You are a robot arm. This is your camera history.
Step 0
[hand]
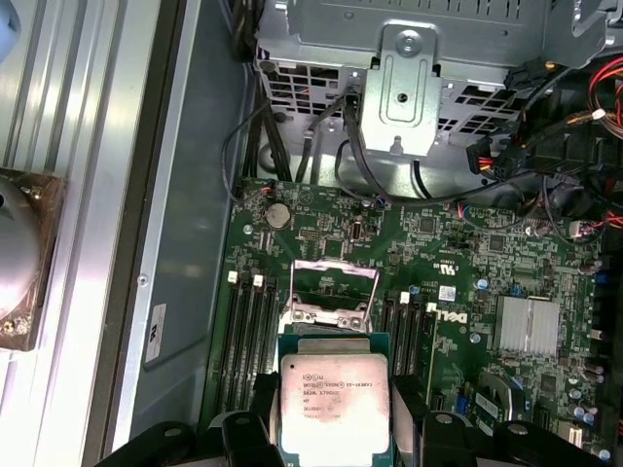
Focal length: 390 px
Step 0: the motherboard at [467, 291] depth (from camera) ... 31.3 cm.
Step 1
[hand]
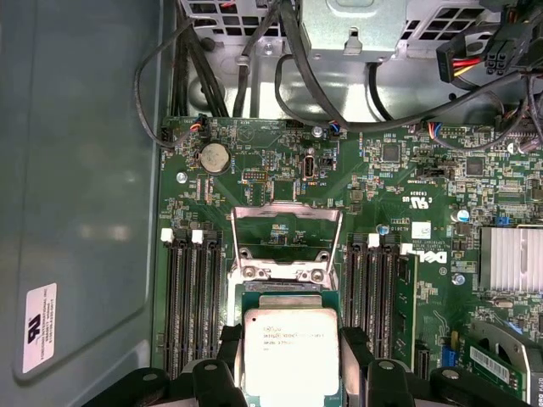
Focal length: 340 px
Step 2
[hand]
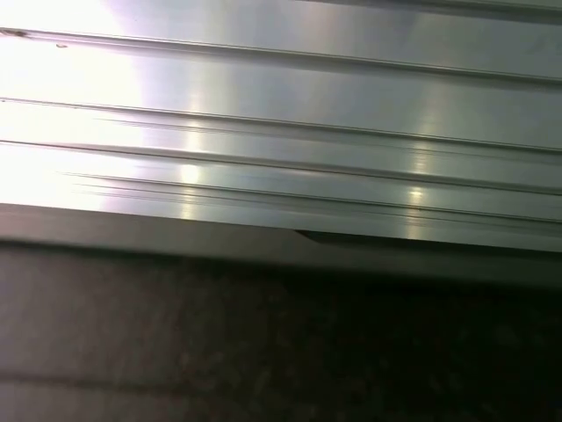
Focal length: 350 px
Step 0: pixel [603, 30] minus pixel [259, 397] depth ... 6.7 cm.
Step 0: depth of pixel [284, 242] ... 32.0 cm.
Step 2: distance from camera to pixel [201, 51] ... 19.4 cm.
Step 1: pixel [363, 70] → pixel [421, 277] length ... 15.6 cm.
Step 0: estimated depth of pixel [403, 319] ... 31.0 cm.
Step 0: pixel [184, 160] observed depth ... 20.7 cm.
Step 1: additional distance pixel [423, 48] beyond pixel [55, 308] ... 11.4 cm.
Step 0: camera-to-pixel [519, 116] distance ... 24.9 cm.
